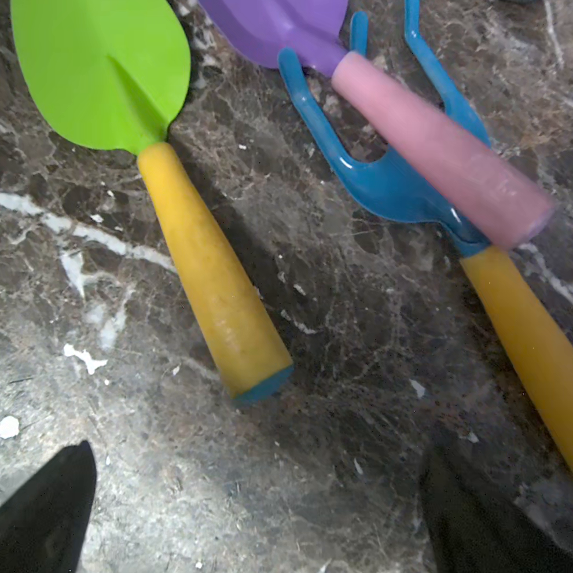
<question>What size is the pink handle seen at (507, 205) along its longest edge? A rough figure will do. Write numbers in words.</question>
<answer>ten centimetres</answer>
